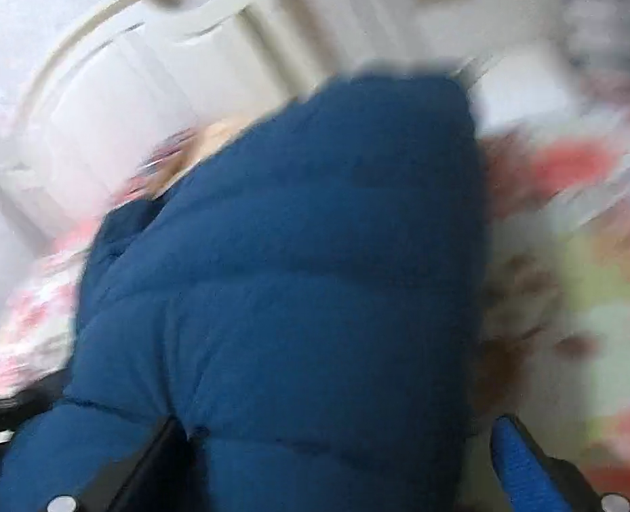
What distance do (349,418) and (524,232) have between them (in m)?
0.156

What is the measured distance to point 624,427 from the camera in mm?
105

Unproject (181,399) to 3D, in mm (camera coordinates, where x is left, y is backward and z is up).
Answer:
(38, -107, -39)

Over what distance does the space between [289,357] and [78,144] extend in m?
1.778

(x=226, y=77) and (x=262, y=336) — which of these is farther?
(x=226, y=77)

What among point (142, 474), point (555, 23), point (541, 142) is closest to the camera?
point (142, 474)

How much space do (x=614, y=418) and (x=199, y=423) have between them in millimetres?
136

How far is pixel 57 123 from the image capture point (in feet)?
4.762

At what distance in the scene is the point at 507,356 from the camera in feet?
0.489

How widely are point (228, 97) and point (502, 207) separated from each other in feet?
3.723

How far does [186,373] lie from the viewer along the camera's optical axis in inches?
4.37

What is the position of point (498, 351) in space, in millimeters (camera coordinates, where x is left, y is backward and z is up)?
(-73, -153, -37)

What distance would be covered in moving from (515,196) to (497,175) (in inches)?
1.17

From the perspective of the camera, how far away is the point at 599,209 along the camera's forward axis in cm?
19.0

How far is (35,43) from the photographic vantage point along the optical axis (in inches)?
46.77

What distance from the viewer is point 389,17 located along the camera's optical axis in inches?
36.69

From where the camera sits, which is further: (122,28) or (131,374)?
(122,28)

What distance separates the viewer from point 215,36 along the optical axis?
3.465ft

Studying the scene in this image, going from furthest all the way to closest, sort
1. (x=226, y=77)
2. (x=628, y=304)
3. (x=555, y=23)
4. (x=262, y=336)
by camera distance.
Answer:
(x=226, y=77), (x=555, y=23), (x=628, y=304), (x=262, y=336)

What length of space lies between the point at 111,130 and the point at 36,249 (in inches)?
44.75

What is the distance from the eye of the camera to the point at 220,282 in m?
0.128

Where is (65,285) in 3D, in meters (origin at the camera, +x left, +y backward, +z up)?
(0.348, -0.509, -0.031)

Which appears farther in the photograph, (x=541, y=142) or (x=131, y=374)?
(x=541, y=142)
